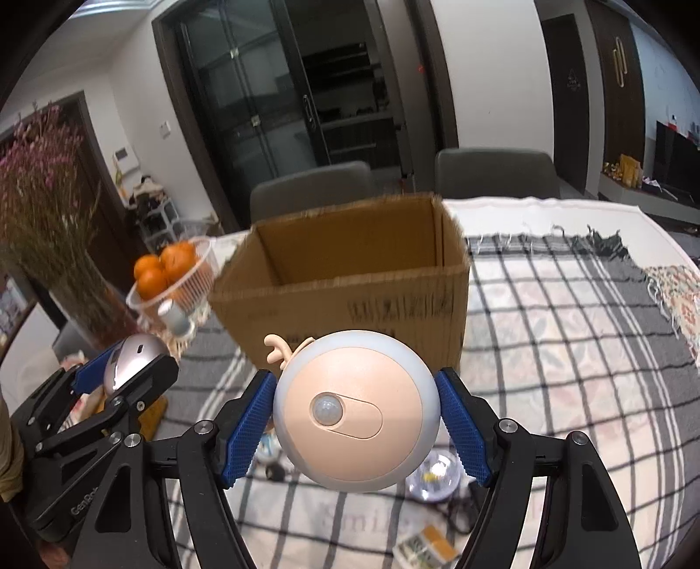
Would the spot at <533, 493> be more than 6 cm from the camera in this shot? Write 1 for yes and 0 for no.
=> 1
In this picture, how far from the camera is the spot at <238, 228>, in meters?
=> Approx. 1.759 m.
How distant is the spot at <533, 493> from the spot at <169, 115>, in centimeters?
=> Approx. 210.9 cm.
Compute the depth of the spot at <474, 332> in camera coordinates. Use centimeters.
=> Approx. 31.1 cm.
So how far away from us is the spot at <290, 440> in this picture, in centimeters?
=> Approx. 9.0 cm.
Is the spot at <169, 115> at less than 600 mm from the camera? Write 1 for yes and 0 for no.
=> 0
